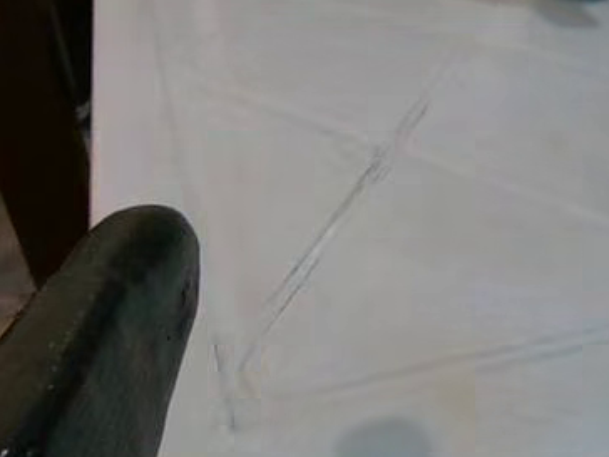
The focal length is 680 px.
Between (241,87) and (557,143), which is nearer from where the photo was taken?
(557,143)

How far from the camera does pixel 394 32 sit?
0.321m

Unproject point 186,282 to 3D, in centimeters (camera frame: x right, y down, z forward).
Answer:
(-1.7, 0.8, 10.0)

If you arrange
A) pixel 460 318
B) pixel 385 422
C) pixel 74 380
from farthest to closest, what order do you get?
pixel 460 318 > pixel 385 422 > pixel 74 380

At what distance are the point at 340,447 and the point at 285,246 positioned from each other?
0.221ft

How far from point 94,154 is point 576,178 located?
0.163 metres

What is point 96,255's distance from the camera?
0.085 m

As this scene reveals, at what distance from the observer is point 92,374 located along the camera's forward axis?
6.8 centimetres

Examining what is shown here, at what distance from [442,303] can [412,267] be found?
16 millimetres

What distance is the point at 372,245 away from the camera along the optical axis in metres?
0.195

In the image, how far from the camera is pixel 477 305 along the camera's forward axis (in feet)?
0.572

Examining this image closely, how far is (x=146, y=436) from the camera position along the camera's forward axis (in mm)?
85

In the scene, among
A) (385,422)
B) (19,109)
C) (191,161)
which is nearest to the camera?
(385,422)

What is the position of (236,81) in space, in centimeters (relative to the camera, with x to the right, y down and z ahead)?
(-2.7, -6.0, 28.2)

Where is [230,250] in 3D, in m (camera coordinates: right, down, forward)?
(-0.021, 0.006, 0.196)

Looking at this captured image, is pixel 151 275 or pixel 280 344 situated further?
pixel 280 344

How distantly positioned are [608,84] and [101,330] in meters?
0.260

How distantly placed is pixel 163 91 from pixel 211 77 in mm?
21

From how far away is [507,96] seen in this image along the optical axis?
0.267m

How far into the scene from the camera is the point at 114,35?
0.327m

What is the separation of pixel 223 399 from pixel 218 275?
42 millimetres

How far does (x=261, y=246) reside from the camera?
19.6 centimetres
